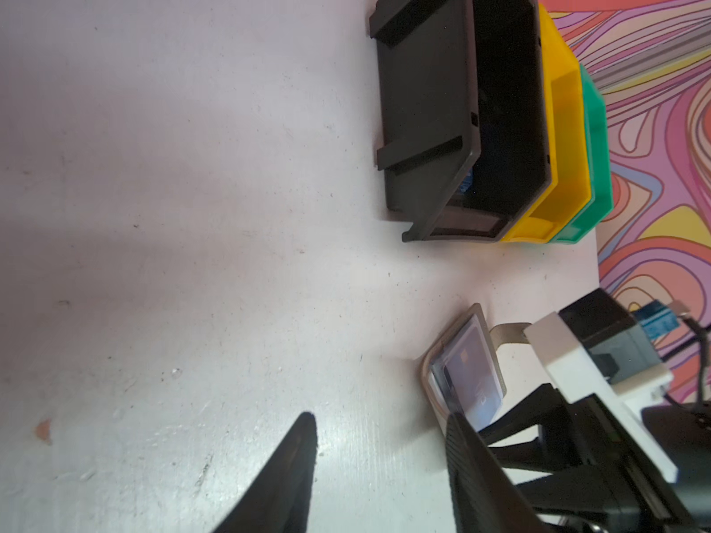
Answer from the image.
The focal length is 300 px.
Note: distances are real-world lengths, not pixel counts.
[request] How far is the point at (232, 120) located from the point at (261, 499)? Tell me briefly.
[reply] Somewhere around 15.4 cm.
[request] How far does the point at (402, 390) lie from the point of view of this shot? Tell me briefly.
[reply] Depth: 22.1 cm.
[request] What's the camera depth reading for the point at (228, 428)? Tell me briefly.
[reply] 15.0 cm or so.
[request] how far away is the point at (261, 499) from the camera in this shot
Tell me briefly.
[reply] 6.4 cm.
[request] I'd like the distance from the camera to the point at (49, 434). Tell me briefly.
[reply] 11.6 cm or so.
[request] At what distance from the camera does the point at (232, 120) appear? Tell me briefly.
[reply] It's about 15.7 cm away.
